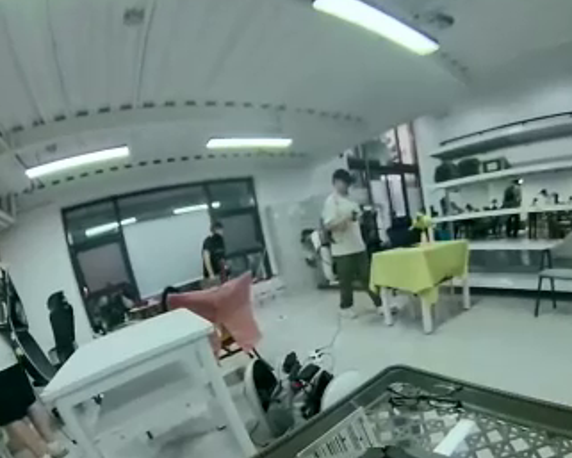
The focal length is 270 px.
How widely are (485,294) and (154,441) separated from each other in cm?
353.7

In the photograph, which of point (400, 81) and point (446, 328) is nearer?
point (446, 328)

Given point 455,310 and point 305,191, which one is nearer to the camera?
point 455,310

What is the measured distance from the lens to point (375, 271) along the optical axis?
7.959ft

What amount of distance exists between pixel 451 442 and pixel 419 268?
1.92 m

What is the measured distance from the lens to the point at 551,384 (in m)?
0.82

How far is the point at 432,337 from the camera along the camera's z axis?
1.87 metres

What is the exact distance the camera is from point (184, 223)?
5061mm

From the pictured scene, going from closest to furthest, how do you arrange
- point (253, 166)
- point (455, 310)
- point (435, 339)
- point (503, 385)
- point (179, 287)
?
point (503, 385) < point (435, 339) < point (455, 310) < point (179, 287) < point (253, 166)

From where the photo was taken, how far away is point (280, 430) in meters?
1.17

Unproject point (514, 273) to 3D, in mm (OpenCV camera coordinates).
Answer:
(2733, 380, 2507)

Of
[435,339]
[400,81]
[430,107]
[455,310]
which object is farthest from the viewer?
[430,107]

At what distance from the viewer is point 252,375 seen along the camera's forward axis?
51.31 inches

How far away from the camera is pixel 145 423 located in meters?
0.76

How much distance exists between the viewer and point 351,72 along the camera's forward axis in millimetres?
3018

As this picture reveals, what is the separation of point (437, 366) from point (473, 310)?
117.6 cm

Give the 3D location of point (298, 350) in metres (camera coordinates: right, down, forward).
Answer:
(0.073, 1.110, 2.371)

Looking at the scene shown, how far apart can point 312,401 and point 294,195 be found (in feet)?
16.62

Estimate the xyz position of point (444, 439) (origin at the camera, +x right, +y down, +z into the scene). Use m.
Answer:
(0.228, 0.316, 0.275)

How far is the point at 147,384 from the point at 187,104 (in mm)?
3123

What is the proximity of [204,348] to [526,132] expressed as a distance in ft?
10.83

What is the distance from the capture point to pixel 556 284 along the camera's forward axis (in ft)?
6.06

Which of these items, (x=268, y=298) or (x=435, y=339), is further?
(x=268, y=298)
